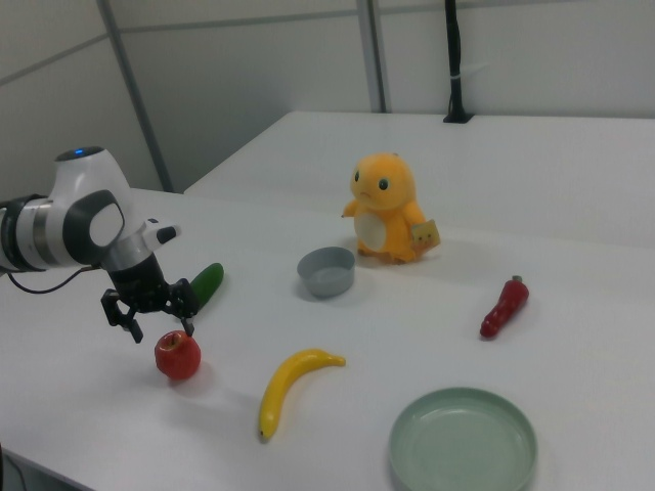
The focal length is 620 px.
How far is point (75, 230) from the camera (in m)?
0.797
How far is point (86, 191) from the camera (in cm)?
83.3
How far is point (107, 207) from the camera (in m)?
0.840
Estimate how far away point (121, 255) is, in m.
0.918
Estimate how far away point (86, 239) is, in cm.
80.7
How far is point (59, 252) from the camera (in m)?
0.803
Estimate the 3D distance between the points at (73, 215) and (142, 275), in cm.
18.2
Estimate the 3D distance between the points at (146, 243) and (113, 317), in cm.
16.8
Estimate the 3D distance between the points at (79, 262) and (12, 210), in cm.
11.6
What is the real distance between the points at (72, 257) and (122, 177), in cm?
15.1
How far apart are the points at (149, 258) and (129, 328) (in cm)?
15.0
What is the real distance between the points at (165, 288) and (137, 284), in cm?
5.0
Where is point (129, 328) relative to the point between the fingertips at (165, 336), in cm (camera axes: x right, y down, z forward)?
-5.5, -1.5, -1.9
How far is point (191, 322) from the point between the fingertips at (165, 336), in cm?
6.1
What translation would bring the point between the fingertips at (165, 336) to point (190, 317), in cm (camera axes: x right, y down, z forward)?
4.8, -3.4, -2.2
